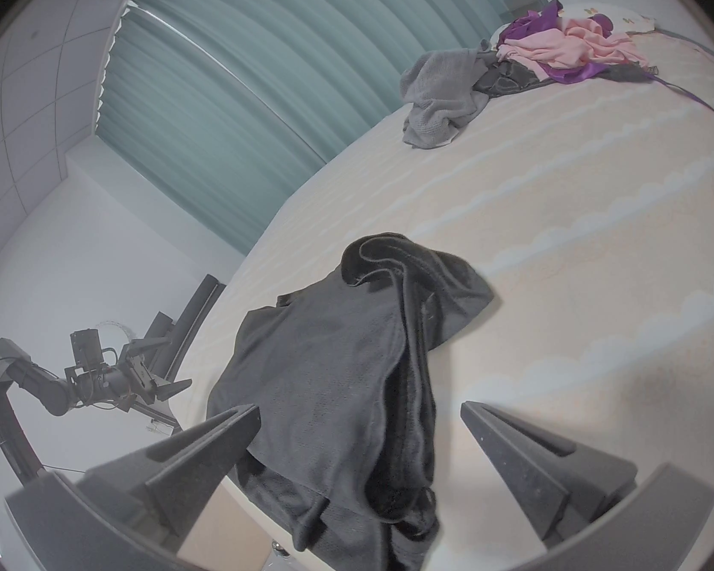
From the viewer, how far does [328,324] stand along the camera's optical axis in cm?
17.7

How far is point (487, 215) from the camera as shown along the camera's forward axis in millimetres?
155

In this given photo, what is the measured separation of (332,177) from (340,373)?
76.6 cm

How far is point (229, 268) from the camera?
2.37 metres

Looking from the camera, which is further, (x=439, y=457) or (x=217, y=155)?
(x=217, y=155)

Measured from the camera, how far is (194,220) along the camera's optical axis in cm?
215.8

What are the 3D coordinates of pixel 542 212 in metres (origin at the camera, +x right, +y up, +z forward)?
(0.126, 0.052, 0.121)

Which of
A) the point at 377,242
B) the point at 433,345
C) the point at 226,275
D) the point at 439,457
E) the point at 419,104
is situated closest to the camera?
the point at 439,457

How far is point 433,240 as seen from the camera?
0.597 feet

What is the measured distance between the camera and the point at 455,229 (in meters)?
0.17

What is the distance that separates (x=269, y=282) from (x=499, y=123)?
48.6cm

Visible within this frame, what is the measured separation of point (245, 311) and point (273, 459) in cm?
39.6

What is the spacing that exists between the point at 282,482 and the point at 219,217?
8.670ft

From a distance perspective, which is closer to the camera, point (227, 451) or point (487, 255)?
point (227, 451)

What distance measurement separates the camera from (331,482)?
9.3 centimetres

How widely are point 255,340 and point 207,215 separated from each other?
8.512ft

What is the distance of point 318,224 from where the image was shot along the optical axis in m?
0.46

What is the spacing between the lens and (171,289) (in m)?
1.91

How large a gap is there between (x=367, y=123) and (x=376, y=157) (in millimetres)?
1112

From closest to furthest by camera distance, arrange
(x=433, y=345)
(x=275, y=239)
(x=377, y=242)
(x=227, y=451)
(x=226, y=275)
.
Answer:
(x=227, y=451)
(x=433, y=345)
(x=377, y=242)
(x=275, y=239)
(x=226, y=275)

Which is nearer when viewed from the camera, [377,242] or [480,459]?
[480,459]

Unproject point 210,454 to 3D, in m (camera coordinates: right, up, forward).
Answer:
(-0.047, -0.053, 0.051)

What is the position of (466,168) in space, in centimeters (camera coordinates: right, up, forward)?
(11.9, 12.7, 21.1)
